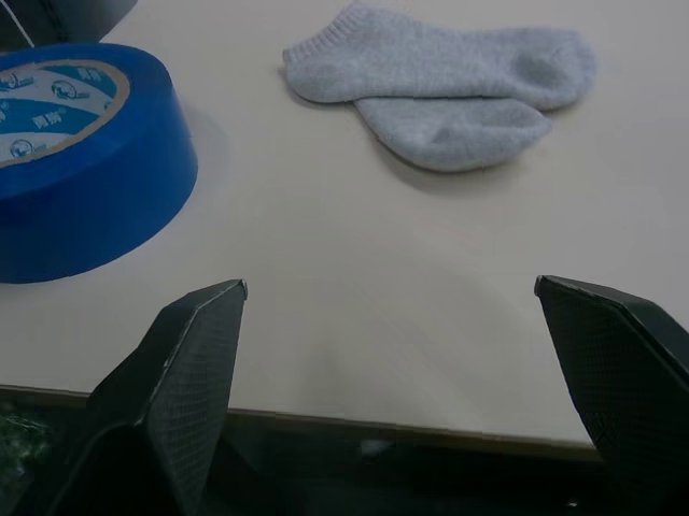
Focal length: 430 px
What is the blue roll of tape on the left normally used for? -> It is normally used for sticking, sealing or bundling things together.
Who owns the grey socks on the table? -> I can't tell from the photo who owns the socks.
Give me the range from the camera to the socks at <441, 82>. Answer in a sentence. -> The estimated depth of the socks at <441, 82> from the camera is 25.2 centimetres.
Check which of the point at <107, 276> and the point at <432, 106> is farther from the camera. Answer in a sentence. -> Comparing the point at <107, 276> with the point at <432, 106>, the object at greater depth is the point at <432, 106>.
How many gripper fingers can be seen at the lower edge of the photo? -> Two gripper fingers
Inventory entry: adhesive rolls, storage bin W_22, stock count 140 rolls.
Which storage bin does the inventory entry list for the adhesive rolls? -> Bin W_22
